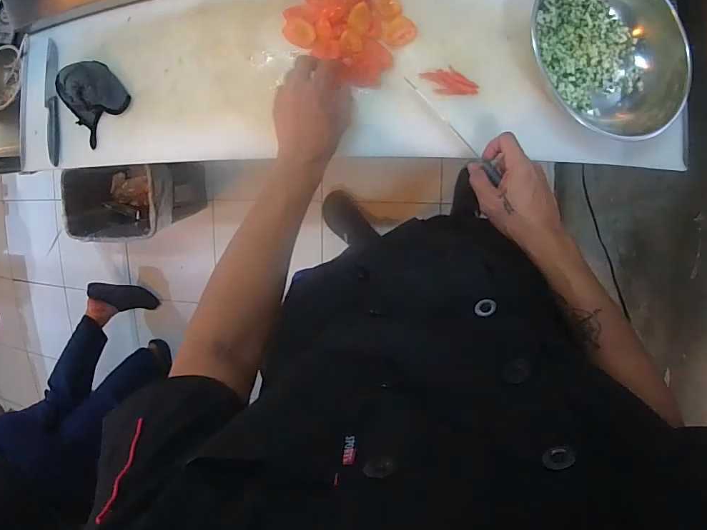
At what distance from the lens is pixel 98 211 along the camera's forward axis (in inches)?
52.30

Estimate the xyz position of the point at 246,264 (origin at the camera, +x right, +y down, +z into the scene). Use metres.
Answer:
(-0.109, 0.001, 0.442)

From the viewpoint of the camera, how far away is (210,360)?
389 mm

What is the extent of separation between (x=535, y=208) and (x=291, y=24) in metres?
0.41

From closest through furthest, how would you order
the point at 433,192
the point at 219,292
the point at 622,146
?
the point at 219,292 → the point at 622,146 → the point at 433,192

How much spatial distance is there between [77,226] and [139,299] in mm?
404

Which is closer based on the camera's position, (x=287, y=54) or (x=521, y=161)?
(x=521, y=161)

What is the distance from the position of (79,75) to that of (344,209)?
95.8cm

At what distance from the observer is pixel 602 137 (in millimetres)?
536

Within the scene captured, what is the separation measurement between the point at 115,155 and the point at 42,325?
1.70m

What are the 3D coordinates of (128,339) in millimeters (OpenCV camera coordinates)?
(-913, 320, 1622)

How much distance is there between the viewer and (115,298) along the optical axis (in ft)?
4.82

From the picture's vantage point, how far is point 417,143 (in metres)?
0.59

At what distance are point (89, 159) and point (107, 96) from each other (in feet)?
0.41

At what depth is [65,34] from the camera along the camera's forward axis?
59.7cm

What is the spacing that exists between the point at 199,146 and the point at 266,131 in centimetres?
11.4

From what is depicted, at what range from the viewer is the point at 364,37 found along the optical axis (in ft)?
1.80

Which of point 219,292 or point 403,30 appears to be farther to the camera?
point 403,30

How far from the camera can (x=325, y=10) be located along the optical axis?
1.787 feet

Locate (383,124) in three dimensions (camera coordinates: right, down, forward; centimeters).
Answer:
(4.2, -19.4, 58.6)

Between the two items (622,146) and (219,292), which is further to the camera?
(622,146)

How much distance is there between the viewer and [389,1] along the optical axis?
52.8 centimetres

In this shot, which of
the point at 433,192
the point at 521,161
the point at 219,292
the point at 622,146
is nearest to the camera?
the point at 219,292
